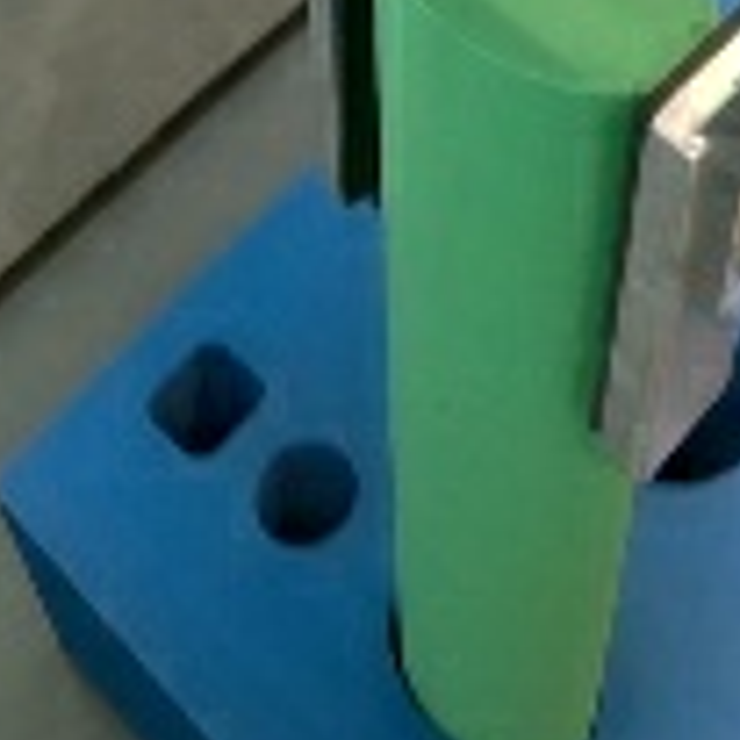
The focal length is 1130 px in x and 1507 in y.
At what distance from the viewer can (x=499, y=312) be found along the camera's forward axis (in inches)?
5.43

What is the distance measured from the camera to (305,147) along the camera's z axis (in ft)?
1.267

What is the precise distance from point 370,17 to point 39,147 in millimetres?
247

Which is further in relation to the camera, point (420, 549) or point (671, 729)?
point (671, 729)

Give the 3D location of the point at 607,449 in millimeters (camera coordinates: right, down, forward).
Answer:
(33, 8, 152)

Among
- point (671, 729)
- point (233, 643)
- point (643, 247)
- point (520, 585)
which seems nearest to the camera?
point (643, 247)

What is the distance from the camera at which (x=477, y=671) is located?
187 millimetres

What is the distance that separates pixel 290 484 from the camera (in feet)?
0.837

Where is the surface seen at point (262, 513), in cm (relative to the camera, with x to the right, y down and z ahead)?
(-2.3, 2.4, 24.9)

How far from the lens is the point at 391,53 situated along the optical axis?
0.133m

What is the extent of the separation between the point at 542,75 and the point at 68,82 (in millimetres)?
286

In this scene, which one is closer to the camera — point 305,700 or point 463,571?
point 463,571

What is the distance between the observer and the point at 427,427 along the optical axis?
160 mm

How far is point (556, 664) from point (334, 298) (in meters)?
0.110

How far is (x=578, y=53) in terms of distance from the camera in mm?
121

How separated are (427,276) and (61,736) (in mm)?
175

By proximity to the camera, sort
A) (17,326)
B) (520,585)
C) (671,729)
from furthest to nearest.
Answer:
1. (17,326)
2. (671,729)
3. (520,585)

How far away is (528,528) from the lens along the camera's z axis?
0.161m

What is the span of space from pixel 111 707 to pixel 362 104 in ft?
0.547

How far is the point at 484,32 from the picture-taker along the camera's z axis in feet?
0.399

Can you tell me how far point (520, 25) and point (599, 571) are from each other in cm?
7.4

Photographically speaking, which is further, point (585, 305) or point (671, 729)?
point (671, 729)

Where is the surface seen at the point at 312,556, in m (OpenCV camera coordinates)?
(-0.012, 0.029, 0.234)
